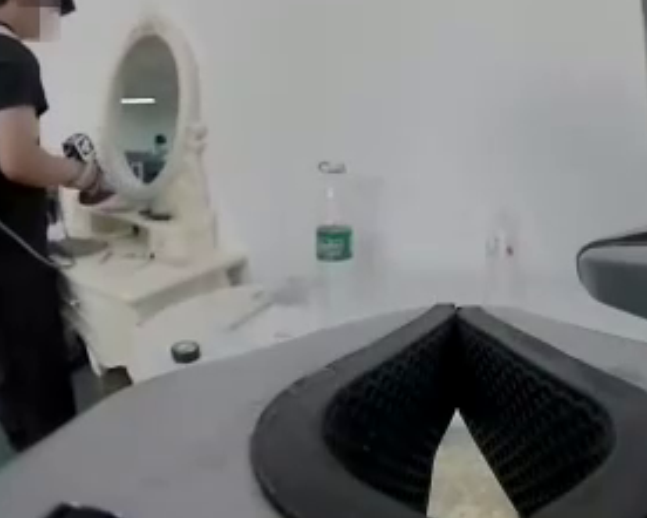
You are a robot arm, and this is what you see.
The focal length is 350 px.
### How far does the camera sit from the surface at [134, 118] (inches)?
Roughly 52.9 inches

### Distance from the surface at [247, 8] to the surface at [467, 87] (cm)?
Roughly 75.8 centimetres

